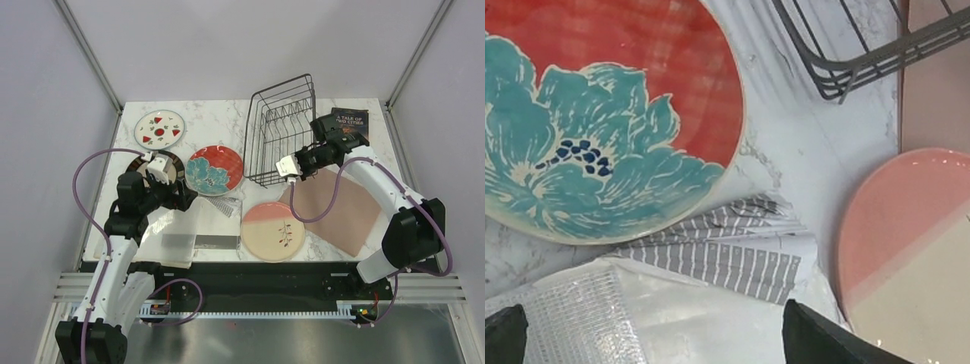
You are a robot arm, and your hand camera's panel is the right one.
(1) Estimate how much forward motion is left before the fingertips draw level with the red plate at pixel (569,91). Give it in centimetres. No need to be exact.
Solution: 21
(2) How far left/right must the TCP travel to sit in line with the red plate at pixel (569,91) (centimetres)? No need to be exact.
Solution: 6 to the left
